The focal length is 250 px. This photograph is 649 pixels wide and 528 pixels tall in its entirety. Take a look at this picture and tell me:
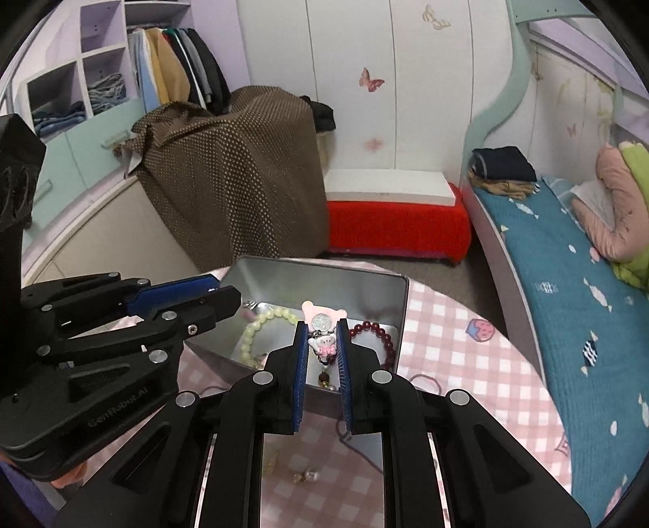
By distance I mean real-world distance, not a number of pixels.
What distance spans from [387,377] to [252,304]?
0.190 meters

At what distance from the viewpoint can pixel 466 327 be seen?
206 mm

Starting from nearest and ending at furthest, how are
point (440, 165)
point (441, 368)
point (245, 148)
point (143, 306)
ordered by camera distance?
point (143, 306) < point (441, 368) < point (245, 148) < point (440, 165)

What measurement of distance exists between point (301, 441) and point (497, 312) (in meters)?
1.170

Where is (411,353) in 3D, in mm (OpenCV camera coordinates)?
(79, 72, 199)

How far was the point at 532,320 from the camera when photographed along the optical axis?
0.494 m

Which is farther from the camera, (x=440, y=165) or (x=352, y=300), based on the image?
(x=440, y=165)

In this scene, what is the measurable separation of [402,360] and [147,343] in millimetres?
188

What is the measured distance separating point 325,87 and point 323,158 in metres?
0.396

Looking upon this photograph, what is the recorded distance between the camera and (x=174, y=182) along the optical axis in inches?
28.03

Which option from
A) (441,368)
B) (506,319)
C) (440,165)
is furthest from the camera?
(440,165)

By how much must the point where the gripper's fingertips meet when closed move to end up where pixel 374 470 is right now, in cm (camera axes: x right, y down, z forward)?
(3.8, 10.6, 0.4)

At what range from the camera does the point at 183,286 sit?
131 mm

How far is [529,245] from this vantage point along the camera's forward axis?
2.161ft

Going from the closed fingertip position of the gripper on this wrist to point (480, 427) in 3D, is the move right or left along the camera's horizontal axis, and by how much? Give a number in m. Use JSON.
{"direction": "right", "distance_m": 0.045}

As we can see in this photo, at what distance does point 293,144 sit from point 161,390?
2.828 feet

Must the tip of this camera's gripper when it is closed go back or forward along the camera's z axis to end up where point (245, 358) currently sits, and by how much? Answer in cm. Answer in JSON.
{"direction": "forward", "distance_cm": 8.5}

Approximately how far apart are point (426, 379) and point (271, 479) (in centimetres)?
14.7

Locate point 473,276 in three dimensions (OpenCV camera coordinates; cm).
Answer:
(81.3, 3.4, 114.8)

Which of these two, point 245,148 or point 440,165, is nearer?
point 245,148

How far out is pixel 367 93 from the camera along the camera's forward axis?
1.019m

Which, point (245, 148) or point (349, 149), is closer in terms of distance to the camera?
point (245, 148)

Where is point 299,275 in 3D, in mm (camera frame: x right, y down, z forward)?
(-17, 5, 210)

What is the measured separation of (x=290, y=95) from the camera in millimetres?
817

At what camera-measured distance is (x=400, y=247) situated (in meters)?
1.200

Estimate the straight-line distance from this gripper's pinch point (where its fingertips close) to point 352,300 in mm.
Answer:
86

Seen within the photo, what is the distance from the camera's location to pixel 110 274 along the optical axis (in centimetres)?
11.4
